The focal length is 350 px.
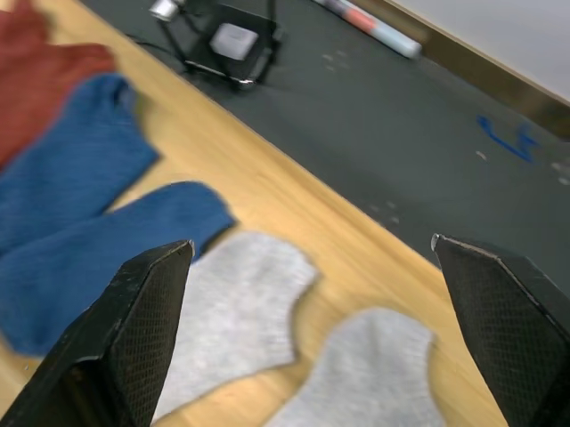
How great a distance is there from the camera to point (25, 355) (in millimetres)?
233

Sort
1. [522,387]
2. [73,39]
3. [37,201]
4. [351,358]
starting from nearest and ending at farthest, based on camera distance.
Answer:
[522,387]
[351,358]
[37,201]
[73,39]

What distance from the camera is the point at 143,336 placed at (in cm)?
6.9

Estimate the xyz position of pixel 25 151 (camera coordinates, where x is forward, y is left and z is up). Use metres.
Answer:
(0.267, 0.202, 0.048)

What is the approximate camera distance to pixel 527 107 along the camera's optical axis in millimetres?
989

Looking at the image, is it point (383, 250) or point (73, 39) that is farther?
point (73, 39)

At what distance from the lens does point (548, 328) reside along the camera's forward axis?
6.1 centimetres

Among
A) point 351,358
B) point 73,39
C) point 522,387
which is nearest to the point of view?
point 522,387

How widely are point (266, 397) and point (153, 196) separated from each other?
15.8cm

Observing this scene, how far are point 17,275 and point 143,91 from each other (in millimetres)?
167

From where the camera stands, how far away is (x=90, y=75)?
28.7 centimetres

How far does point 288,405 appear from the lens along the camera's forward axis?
0.694 feet

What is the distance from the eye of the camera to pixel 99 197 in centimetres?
26.0

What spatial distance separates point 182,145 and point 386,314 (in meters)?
0.196

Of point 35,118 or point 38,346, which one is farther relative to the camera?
point 35,118

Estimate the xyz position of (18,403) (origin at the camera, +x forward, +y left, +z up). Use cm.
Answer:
(5.2, 4.0, -2.9)

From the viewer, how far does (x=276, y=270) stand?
0.235m

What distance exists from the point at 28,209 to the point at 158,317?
0.238 meters

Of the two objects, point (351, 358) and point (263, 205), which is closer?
point (351, 358)

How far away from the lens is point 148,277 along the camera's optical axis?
7.3 centimetres

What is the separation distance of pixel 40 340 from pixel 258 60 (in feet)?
2.999

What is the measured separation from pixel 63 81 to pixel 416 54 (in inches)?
40.61

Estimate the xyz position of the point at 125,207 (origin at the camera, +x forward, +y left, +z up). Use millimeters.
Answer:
(252, 116, 4)
